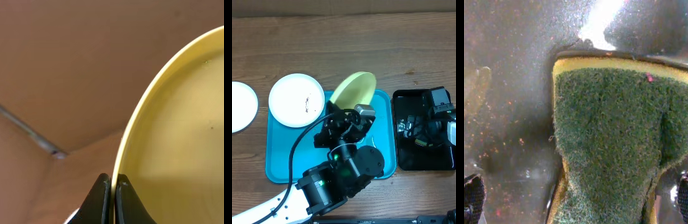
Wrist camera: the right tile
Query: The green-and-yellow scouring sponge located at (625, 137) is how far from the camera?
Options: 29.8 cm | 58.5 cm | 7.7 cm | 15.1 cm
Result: 7.7 cm
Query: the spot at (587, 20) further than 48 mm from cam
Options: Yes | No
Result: Yes
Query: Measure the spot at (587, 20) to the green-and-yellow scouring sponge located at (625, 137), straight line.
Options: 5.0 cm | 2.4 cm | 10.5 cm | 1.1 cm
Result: 5.0 cm
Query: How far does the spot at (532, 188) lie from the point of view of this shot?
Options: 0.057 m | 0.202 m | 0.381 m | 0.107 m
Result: 0.107 m
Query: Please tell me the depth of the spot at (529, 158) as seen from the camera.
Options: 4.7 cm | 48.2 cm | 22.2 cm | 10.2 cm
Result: 10.2 cm
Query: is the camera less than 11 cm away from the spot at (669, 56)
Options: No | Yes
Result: Yes
